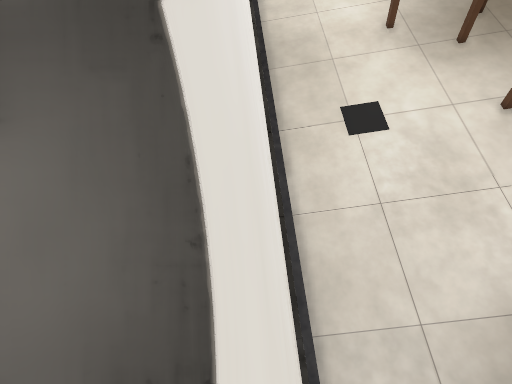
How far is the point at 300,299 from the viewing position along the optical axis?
41.26 inches

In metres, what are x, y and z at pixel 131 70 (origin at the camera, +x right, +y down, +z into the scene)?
(-0.083, -0.081, 0.219)

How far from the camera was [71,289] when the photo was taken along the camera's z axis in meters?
0.128

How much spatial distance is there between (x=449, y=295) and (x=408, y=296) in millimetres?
129

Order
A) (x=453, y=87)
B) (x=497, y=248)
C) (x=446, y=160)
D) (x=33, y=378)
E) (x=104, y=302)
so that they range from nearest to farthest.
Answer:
(x=33, y=378)
(x=104, y=302)
(x=497, y=248)
(x=446, y=160)
(x=453, y=87)

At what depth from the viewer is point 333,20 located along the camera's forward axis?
193.8 cm

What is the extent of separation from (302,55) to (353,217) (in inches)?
39.89

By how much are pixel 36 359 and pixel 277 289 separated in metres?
0.082

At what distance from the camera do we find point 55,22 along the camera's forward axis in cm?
14.2

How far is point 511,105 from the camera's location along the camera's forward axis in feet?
4.679

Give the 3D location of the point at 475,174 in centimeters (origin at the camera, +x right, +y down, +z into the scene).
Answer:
(86.7, -6.9, 129.9)

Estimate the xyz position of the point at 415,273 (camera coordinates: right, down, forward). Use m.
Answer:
(0.549, 0.281, 1.132)

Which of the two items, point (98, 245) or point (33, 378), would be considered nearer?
point (33, 378)

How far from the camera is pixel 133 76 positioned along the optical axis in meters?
0.221

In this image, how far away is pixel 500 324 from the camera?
1020 mm

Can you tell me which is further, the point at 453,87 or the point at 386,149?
the point at 453,87

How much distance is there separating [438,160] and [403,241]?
0.409 metres

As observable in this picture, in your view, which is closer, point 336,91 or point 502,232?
point 502,232

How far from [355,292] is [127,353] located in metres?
1.075

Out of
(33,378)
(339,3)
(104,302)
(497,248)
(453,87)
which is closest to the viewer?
(33,378)

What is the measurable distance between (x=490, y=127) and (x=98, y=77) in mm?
1656

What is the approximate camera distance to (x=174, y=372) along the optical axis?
0.220 meters

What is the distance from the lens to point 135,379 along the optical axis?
0.168 meters
